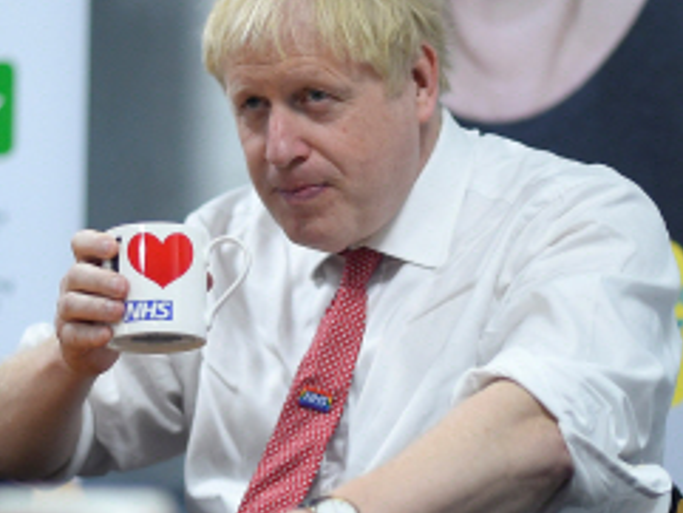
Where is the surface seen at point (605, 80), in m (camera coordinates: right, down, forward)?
(0.47, -0.31, 2.84)

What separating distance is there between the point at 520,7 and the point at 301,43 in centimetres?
120

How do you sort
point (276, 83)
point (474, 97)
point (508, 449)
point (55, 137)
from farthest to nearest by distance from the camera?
point (55, 137)
point (474, 97)
point (276, 83)
point (508, 449)

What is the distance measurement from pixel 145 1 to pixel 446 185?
1.71 meters

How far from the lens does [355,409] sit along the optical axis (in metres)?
1.86

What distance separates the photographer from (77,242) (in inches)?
64.5

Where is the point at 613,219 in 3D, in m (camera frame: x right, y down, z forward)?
(0.31, -0.04, 1.81)

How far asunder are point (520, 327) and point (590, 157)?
3.78 feet

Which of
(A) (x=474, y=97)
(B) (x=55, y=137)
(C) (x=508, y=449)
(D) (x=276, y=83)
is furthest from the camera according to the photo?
(B) (x=55, y=137)

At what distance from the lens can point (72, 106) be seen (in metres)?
3.64

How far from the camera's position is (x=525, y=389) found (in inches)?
62.6

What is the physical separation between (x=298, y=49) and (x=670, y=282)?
1.65 feet

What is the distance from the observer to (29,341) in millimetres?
1931

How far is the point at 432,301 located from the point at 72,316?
1.45 feet

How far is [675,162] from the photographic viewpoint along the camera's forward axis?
8.97 ft

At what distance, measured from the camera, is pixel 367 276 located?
6.28 ft

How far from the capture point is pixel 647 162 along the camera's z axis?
276 cm

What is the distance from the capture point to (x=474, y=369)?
5.39ft

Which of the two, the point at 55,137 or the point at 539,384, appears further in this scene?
the point at 55,137

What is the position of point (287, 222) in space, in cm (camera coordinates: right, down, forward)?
(-6, -4, 188)

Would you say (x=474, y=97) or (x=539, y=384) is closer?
(x=539, y=384)

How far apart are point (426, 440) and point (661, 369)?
1.05 ft

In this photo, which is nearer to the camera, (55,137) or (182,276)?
(182,276)
